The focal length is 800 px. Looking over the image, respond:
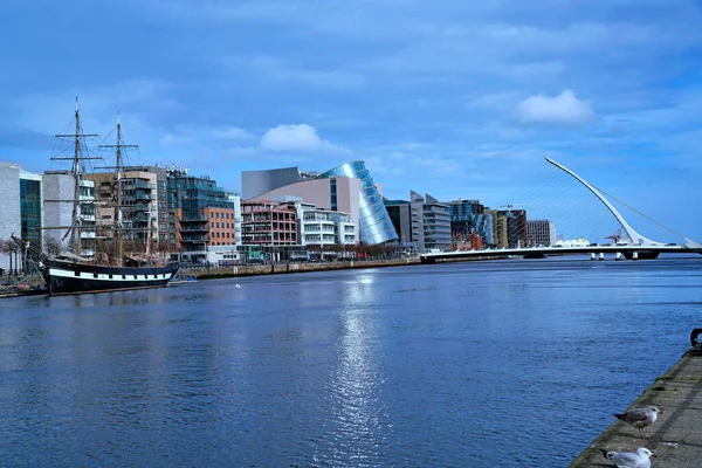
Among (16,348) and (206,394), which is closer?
(206,394)

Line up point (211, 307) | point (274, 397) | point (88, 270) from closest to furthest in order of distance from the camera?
point (274, 397) < point (211, 307) < point (88, 270)

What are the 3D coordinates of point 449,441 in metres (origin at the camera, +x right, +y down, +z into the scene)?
(1.48, 3.12, 11.97)

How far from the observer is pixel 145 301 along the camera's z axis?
52.2 meters

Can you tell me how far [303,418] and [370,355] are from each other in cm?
733

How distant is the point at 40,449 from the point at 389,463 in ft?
18.0

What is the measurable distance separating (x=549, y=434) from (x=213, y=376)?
8.77 meters

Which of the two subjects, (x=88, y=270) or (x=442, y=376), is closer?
(x=442, y=376)

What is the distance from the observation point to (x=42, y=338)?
28.1m

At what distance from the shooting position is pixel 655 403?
437 inches

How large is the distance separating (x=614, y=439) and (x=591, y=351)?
36.7 feet

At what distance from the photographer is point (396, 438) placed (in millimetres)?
12281

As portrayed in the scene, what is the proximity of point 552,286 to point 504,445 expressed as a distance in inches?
1737

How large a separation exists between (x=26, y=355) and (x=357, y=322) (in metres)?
12.0

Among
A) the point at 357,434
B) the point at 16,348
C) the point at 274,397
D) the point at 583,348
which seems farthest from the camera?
the point at 16,348

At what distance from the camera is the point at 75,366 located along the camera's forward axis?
816 inches

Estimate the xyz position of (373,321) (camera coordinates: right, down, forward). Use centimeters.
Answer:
(88, 337, 3081)

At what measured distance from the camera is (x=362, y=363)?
1956 centimetres

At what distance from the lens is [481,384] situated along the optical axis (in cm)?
1617

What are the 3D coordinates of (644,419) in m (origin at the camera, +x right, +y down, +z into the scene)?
(3.46, 2.19, 9.43)

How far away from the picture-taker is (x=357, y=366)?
748 inches

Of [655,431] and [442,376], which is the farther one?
[442,376]

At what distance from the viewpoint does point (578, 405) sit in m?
13.8
